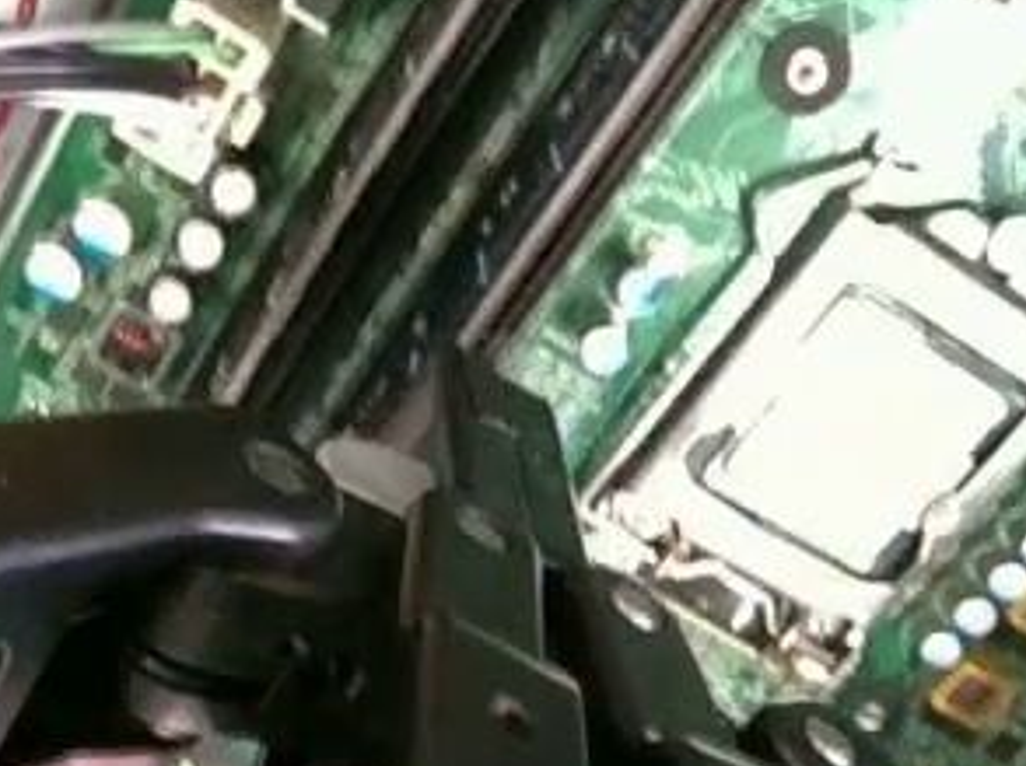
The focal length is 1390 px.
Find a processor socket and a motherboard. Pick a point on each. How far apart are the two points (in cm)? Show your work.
Processor socket: at (880, 386), depth ≈ 19.8 cm
Motherboard: at (957, 194), depth ≈ 18.9 cm
Difference across the image ≈ 2.7 cm
Depth difference = 19.8 - 18.9 = 0.9 cm
Distance = sqrt(difference across the image^2 + depth difference^2) = sqrt(2.7^2 + 0.9^2) = 2.8 cm
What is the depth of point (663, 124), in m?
0.185
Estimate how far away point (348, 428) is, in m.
0.205
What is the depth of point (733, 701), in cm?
23.0
